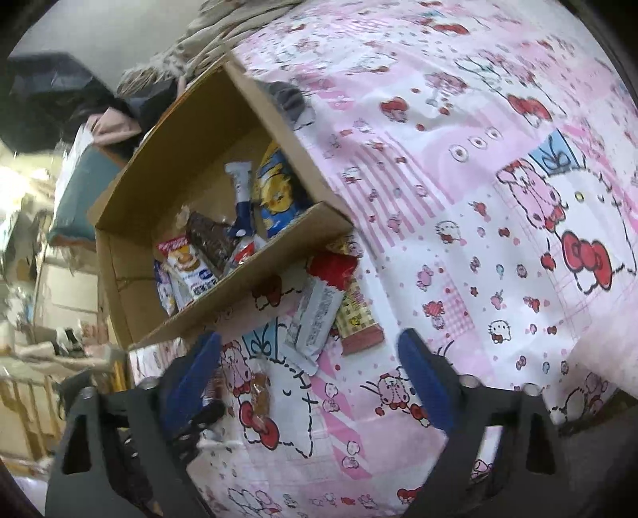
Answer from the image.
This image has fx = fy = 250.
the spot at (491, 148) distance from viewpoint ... 14.5 cm
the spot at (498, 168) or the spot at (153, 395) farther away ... the spot at (498, 168)
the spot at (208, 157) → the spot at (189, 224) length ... 8.9 cm
